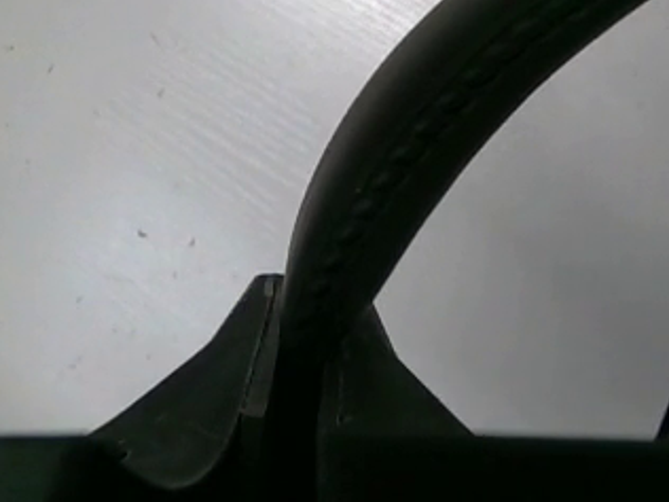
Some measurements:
Would you say pixel <299, 66> sits under 20 cm away from the camera?
Answer:
No
What's the spatial distance between pixel <526, 337> and pixel <449, 371>? (in centimetres)
Answer:
~3.8 cm
Tell me the distance from the viewpoint to pixel <445, 259>. (in centimetres)
Answer:
~37.6 cm
